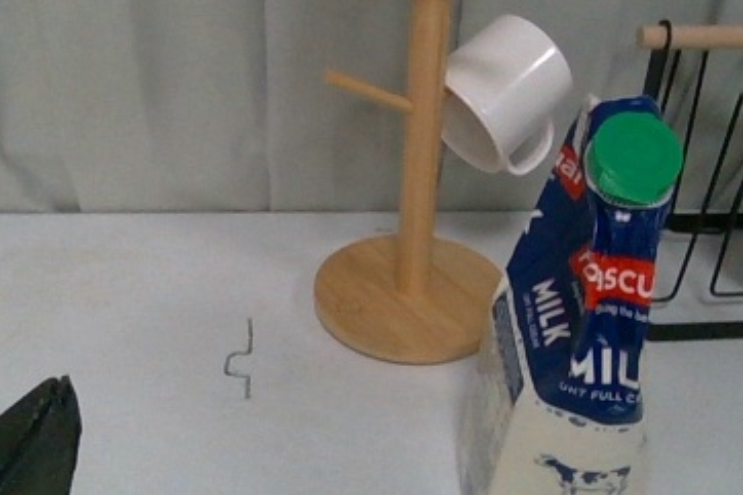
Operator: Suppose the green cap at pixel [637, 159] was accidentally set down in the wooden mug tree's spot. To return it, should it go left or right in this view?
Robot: right
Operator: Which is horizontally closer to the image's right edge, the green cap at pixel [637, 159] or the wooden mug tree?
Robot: the green cap
